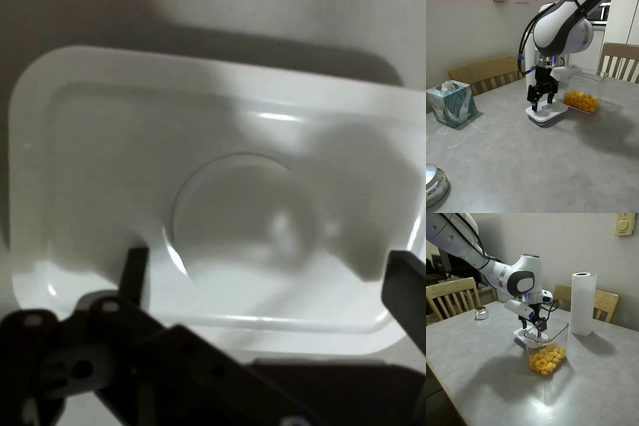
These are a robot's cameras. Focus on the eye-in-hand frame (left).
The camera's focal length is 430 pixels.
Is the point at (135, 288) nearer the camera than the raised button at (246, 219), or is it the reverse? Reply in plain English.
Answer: For the point at (135, 288) versus the raised button at (246, 219), closer to the camera is the point at (135, 288).
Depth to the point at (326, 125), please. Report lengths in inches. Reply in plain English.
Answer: From the viewpoint of this photo, the point at (326, 125) is 6.6 in away.
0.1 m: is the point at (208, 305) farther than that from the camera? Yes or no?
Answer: Yes.
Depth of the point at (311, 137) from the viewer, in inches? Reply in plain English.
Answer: The depth of the point at (311, 137) is 6.7 in.
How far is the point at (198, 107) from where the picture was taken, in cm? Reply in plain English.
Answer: The distance between the lens and the point at (198, 107) is 15.8 cm.
